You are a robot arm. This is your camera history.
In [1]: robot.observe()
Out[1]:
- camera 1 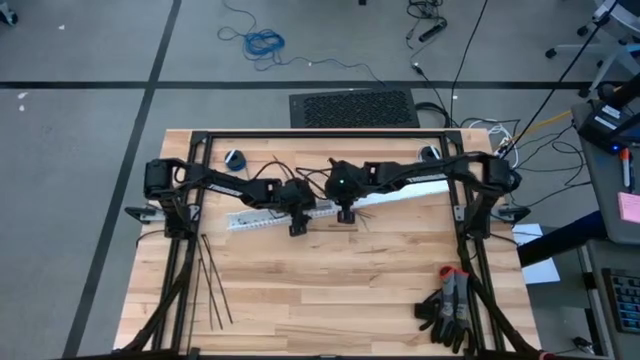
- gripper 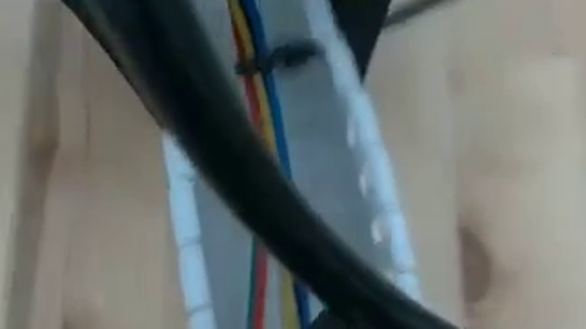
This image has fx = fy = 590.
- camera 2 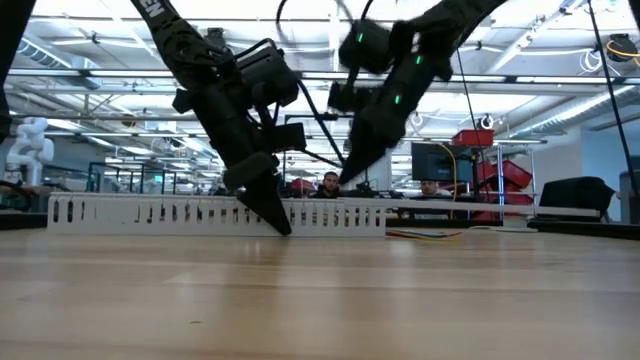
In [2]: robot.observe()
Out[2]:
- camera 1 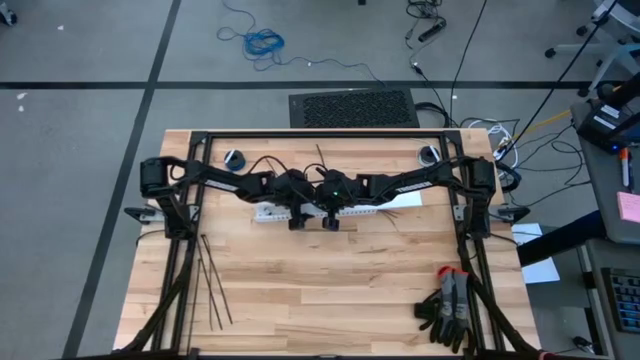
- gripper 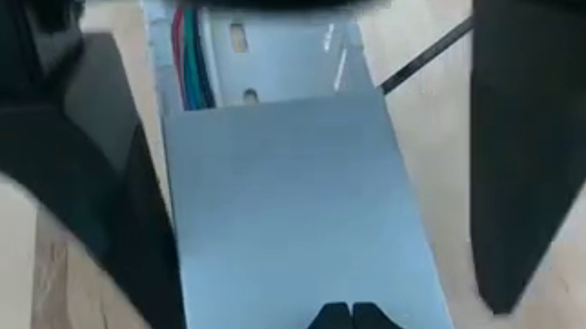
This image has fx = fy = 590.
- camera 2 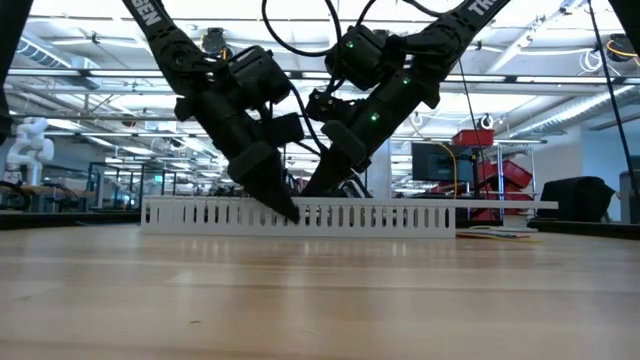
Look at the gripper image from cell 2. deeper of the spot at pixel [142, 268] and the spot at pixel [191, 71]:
the spot at pixel [191, 71]
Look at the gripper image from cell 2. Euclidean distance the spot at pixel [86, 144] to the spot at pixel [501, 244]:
8 centimetres
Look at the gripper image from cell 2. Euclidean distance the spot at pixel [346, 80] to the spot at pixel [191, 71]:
3 centimetres
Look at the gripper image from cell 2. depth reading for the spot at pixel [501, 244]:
12 centimetres
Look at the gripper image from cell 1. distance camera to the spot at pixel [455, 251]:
18 centimetres
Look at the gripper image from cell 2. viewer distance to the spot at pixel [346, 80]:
14 centimetres
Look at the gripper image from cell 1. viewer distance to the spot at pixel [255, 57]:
15 centimetres
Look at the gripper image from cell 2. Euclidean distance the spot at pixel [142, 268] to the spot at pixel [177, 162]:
2 centimetres
